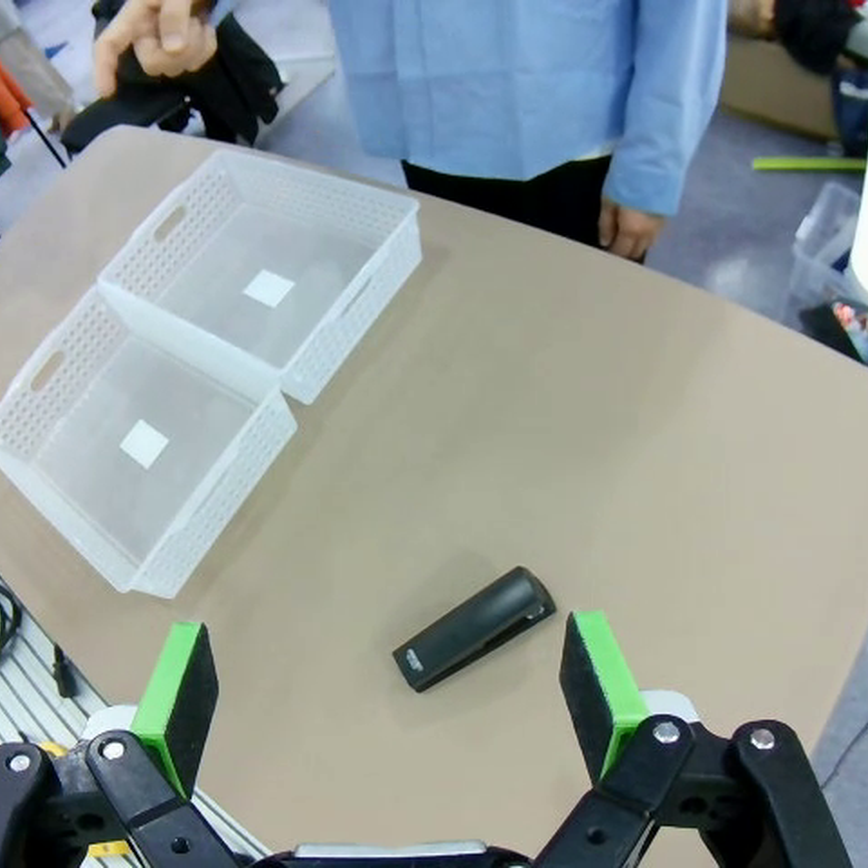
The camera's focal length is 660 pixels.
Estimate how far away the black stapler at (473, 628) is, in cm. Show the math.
Actual span ≈ 11.4 cm
Endpoints: (403, 674), (543, 584)
Apparent span = √((543 - 403)² + (674 - 584)²) = 166 px
Depth = focal length · actual span / apparent span = 660 · 11.4 / 166 = 45.3 cm
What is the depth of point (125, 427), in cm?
64.4
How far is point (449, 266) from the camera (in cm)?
62.9
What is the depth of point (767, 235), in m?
1.608
